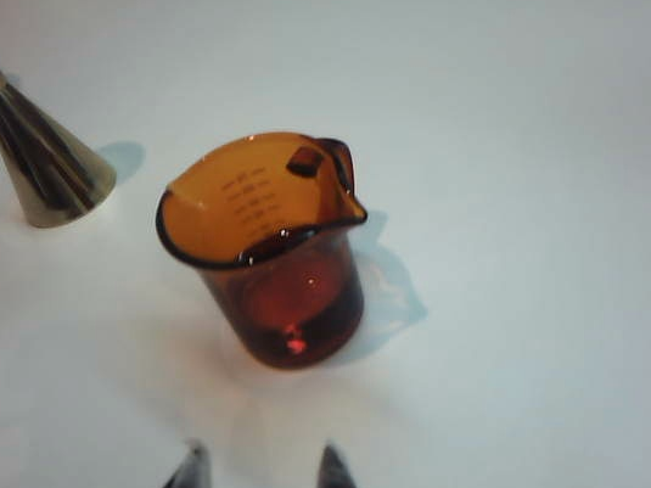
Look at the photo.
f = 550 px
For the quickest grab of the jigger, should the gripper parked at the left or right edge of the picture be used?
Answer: left
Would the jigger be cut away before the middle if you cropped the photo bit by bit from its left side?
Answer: yes
